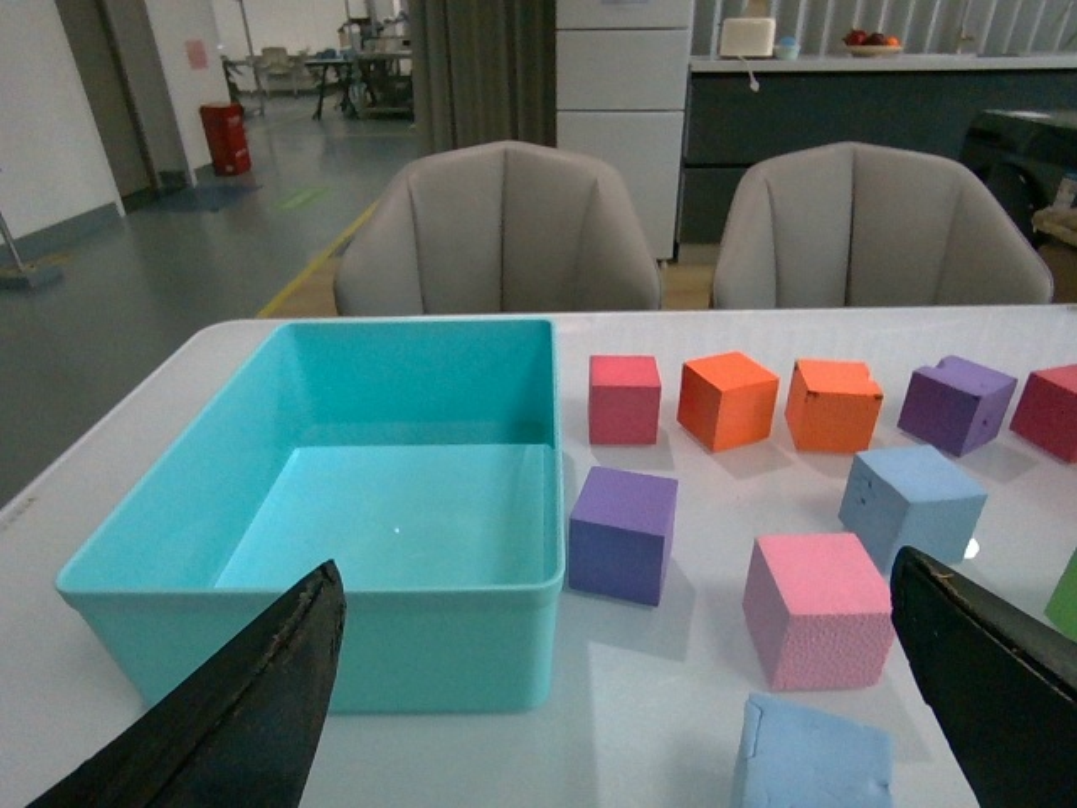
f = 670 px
Query: If the image were mirrored left-to-right, which side would the purple cube at (954, 399) be on relative to the block at (623, 514), left or right?
Result: Left
Query: To crop the pink cube at (626, 386) out of the photo while keeping the block at (623, 514), which edge should you trim from: top or bottom?
Result: Top
Query: The arm nudges the block at (623, 514) directly toward the purple cube at (954, 399). In which image direction does the block at (623, 514) move, left or right?
Result: Right
